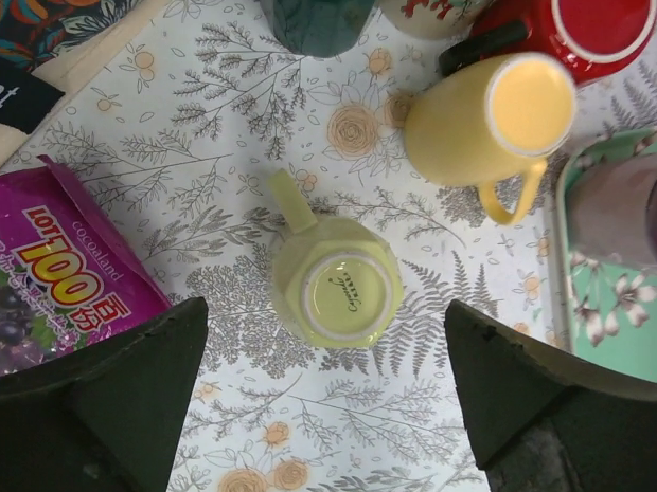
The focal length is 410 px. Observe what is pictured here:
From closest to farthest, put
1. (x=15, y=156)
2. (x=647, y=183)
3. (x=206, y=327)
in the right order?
(x=206, y=327), (x=647, y=183), (x=15, y=156)

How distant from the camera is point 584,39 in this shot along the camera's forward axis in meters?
0.244

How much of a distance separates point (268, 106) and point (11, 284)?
198 millimetres

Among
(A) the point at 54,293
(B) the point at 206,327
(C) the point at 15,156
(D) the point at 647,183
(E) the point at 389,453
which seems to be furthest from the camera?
(E) the point at 389,453

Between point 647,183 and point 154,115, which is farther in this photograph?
point 154,115

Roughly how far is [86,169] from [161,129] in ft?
0.198

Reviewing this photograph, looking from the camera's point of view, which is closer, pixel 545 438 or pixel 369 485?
pixel 545 438

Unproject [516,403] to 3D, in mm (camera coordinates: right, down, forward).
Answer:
(42, 35, 91)

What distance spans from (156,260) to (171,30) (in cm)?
16.6

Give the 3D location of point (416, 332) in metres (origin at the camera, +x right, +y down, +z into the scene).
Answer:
(0.073, 0.072, 0.340)

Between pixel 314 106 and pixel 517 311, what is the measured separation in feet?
0.785

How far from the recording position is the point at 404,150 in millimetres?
323

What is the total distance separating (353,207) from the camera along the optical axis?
0.322 meters

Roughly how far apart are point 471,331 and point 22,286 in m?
0.239

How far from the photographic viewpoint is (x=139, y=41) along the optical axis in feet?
0.951

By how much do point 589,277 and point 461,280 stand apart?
4.54 inches

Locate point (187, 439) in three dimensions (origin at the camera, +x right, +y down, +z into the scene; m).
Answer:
(-0.112, 0.154, 0.324)

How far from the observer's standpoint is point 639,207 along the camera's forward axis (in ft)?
0.853

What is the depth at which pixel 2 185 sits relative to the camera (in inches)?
8.89

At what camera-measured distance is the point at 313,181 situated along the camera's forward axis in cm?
31.6

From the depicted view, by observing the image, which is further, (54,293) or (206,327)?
(54,293)

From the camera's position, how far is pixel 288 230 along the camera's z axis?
1.041 ft

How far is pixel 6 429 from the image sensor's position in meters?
0.056
